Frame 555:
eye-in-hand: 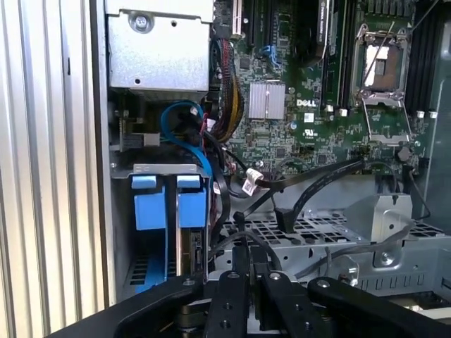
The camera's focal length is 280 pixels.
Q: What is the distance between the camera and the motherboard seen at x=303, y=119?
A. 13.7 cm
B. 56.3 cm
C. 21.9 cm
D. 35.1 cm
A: D
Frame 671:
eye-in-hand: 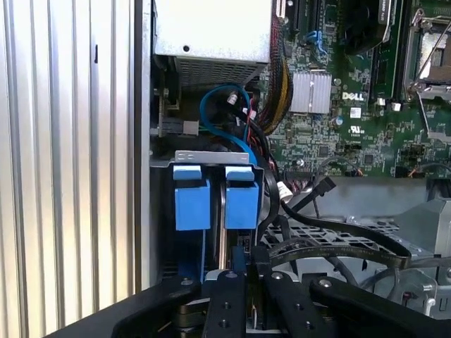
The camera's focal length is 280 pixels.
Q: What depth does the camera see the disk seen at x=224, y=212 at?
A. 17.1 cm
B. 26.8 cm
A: A
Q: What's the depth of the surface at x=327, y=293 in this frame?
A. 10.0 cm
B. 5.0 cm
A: A
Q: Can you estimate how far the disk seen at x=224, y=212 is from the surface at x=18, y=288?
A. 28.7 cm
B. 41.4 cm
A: A
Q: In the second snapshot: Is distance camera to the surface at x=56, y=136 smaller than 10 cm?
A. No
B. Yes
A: A
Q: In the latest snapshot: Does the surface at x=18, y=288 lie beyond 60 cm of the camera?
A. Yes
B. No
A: B
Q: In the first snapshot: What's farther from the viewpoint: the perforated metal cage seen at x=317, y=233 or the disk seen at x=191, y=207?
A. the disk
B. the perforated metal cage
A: B
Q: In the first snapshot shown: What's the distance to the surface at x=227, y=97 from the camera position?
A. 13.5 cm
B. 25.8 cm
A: B
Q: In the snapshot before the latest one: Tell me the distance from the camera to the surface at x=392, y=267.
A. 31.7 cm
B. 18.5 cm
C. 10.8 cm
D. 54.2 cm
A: A
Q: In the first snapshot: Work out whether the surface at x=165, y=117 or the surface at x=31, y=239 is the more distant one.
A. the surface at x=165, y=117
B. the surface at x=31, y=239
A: B
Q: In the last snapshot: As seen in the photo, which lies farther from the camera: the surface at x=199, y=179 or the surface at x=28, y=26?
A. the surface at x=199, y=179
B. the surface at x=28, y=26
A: B
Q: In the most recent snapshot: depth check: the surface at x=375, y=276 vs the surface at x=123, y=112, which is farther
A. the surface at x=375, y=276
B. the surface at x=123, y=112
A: B
